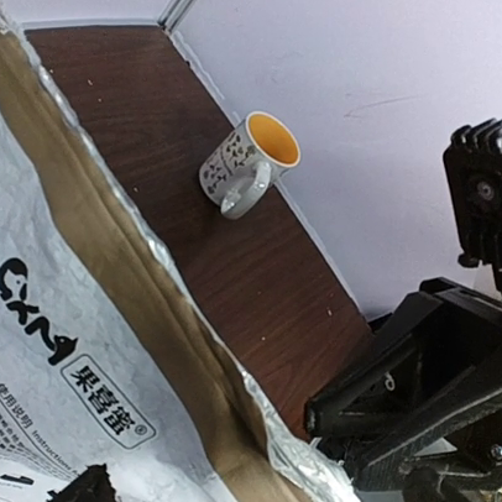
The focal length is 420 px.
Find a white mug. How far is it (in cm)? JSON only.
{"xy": [263, 160], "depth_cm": 48.1}
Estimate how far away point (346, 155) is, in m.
0.640
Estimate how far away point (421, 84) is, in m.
0.537
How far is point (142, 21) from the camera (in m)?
0.655
